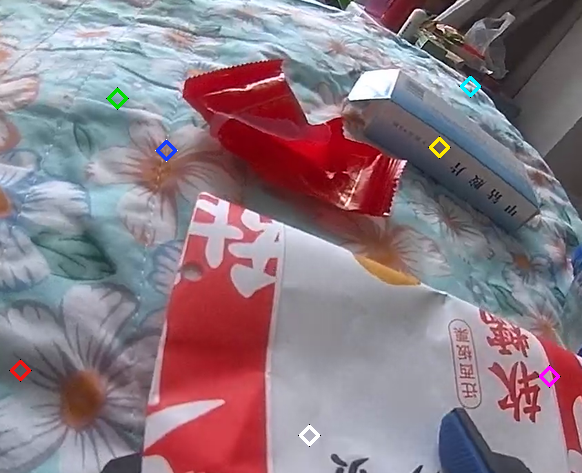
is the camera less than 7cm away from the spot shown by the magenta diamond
no
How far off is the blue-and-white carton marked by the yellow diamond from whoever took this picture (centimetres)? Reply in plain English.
Roughly 27.2cm.
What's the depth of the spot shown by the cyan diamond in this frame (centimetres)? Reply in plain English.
Its depth is about 51.5cm.
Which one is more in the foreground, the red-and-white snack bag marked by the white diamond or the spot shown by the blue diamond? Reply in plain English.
Should be the red-and-white snack bag marked by the white diamond.
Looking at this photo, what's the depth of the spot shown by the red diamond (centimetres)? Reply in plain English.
Roughly 10.1cm from the viewpoint.
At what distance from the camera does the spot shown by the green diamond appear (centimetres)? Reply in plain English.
It's about 20.3cm away.
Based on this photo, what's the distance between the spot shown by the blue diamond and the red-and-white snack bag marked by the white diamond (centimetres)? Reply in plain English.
About 14.4cm apart.
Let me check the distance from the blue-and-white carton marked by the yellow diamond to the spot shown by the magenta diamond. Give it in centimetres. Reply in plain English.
Approximately 17.2cm.
